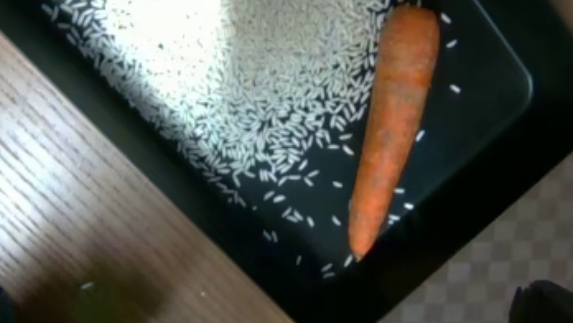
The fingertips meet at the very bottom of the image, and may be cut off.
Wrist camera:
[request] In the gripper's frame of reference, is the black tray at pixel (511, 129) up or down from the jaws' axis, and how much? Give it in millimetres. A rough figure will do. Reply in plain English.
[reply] Shift 59 mm down.
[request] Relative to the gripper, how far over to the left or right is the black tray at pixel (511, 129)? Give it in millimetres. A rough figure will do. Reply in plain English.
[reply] For the black tray: 137 mm to the right.
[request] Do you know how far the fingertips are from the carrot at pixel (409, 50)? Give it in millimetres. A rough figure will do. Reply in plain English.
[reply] It measures 181 mm.
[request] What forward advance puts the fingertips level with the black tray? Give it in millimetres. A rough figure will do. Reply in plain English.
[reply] Approx. 189 mm.
